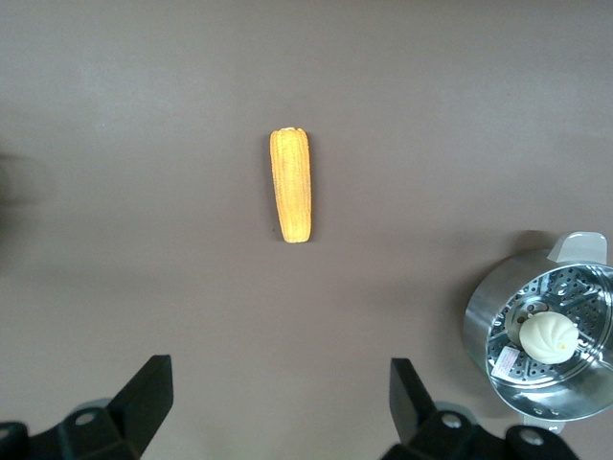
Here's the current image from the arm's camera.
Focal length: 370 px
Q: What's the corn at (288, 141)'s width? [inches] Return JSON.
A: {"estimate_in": 1.8}
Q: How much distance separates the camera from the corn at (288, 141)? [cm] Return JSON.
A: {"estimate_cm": 47.5}
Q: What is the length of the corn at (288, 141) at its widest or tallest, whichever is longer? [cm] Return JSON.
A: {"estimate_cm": 15.2}
